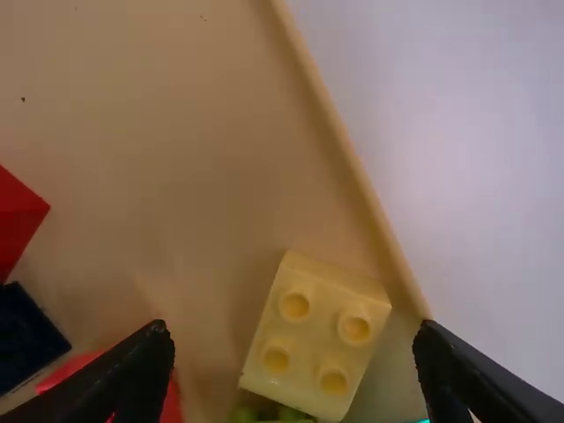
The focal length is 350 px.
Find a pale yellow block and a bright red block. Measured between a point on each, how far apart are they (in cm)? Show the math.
Pale yellow block: pixel (313, 344), depth ≈ 9.3 cm
Bright red block: pixel (13, 221), depth ≈ 10.9 cm
Difference across the image ≈ 10.0 cm
Depth difference = 10.9 - 9.3 = 1.6 cm
Straight-line distance = √(difference across the image² + depth difference²) = √(10.0² + 1.6²) = 10.1 cm
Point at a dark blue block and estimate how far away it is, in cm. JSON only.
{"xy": [25, 335], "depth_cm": 11.2}
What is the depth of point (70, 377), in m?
0.062
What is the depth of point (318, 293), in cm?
9.2
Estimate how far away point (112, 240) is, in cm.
11.8
